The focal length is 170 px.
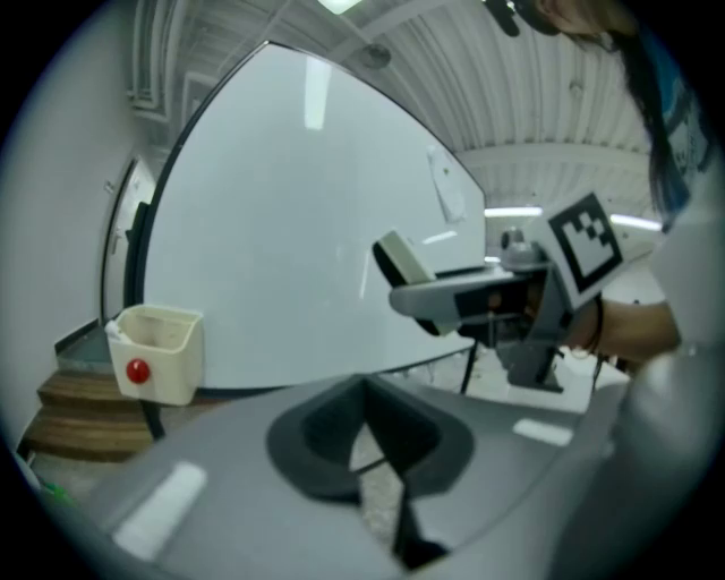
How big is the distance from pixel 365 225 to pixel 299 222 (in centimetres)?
15.0

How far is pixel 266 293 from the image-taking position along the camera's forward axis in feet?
0.921

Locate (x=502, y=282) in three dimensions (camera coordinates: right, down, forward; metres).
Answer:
(0.088, -0.005, 0.092)

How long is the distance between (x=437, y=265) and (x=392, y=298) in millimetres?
465

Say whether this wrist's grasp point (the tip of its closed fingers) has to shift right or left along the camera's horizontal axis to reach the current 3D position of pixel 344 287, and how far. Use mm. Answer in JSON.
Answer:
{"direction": "left", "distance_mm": 51}

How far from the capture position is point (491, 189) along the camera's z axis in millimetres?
2156

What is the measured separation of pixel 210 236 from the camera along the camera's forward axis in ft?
0.721

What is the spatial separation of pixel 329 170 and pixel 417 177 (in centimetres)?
30.6

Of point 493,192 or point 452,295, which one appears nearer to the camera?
point 452,295

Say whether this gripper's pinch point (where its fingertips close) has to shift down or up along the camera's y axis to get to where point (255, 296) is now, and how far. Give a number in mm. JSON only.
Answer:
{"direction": "up", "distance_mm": 42}

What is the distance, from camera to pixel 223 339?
0.242 m

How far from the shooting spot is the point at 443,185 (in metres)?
0.553

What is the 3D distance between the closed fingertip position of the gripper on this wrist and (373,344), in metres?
0.323

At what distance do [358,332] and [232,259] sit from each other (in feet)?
0.973

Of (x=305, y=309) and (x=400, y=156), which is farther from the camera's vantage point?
(x=400, y=156)

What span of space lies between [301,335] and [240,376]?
0.143m

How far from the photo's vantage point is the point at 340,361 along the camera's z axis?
1.219 ft

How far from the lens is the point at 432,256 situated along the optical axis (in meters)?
0.527

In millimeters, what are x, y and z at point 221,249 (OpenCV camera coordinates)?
(-239, -67, 233)

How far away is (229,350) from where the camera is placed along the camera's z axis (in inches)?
9.75

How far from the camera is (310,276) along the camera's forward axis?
32.3 centimetres

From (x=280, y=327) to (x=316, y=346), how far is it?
8.5cm

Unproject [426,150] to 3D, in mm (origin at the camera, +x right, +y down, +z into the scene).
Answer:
(224, -509, 499)

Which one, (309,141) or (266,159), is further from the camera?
(309,141)

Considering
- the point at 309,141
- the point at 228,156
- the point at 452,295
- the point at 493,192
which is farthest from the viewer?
the point at 493,192

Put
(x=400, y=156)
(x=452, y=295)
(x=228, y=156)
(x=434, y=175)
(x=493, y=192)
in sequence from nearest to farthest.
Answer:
(x=452, y=295)
(x=228, y=156)
(x=400, y=156)
(x=434, y=175)
(x=493, y=192)

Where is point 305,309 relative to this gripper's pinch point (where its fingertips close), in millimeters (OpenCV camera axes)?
(-124, -14, 212)
